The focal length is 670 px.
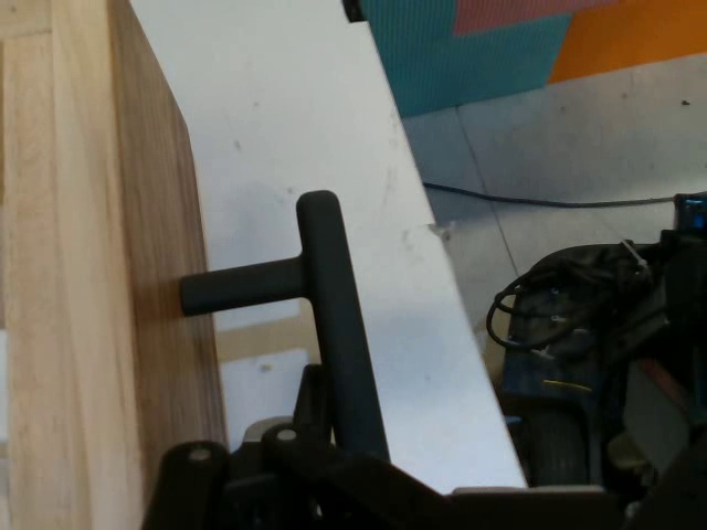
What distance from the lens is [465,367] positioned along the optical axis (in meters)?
0.272

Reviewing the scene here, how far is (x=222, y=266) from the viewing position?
0.959 feet

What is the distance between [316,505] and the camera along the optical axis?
118mm

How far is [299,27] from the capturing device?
0.338 m

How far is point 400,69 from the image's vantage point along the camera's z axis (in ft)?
2.911

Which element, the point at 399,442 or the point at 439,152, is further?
the point at 439,152

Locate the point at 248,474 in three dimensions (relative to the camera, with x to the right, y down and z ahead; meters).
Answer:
(-0.020, 0.039, 0.125)

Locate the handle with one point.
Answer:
(325, 287)

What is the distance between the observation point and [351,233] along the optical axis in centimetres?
29.5

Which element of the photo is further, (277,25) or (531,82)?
(531,82)

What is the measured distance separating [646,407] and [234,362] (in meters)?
0.167

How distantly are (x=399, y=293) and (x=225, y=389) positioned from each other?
8.2 cm

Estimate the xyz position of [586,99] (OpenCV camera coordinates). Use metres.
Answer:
(0.344, -0.244, 0.999)

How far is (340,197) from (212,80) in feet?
0.297

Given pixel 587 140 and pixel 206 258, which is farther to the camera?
pixel 587 140

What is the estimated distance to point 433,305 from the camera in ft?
0.925

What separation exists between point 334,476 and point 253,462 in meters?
0.025

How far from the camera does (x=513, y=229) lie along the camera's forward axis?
93.1 cm
